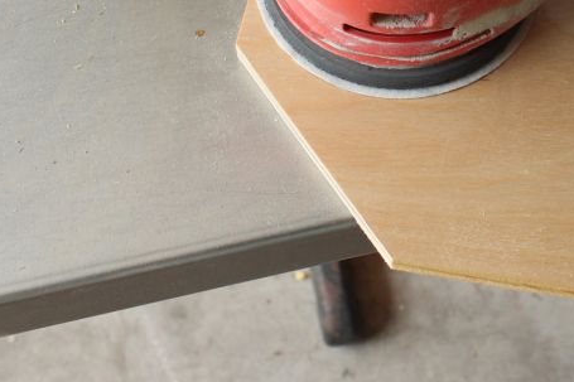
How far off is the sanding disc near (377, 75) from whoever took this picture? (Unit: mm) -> About 668 millimetres
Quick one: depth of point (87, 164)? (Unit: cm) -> About 65.0 centimetres
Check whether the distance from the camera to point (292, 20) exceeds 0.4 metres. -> Yes
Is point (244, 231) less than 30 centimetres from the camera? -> No
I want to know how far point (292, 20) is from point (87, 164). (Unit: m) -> About 0.112 metres
